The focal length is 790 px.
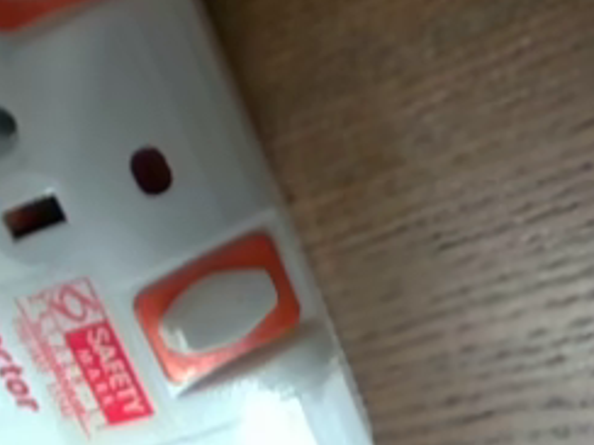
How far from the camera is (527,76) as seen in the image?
5.09 inches

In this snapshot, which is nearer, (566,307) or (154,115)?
(154,115)

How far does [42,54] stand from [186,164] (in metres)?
0.02

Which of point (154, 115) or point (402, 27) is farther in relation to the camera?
point (402, 27)

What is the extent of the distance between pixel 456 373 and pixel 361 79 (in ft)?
0.18

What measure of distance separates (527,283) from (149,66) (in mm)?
77

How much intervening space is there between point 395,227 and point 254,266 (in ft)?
0.11

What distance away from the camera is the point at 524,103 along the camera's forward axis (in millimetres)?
131

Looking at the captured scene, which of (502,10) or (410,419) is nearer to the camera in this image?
(502,10)

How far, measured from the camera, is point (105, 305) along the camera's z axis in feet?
0.35

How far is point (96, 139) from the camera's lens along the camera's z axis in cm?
9.9

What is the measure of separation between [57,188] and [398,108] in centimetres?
5.6

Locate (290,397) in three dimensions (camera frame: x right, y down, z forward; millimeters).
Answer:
(-1, 26, 119)

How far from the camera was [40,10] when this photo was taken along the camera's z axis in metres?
0.09

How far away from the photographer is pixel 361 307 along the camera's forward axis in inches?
5.58

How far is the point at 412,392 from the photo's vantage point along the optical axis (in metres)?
0.15

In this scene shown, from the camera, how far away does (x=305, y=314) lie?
11.9 centimetres

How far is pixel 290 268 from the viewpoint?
116mm

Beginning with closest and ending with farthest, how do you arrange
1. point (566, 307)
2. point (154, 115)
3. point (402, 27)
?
1. point (154, 115)
2. point (402, 27)
3. point (566, 307)

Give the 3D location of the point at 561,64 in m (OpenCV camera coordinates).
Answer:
(0.038, -0.023, 0.130)

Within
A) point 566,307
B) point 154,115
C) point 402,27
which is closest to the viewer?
point 154,115

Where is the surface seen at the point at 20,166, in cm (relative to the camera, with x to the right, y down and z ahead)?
(-3.6, -0.7, 9.9)
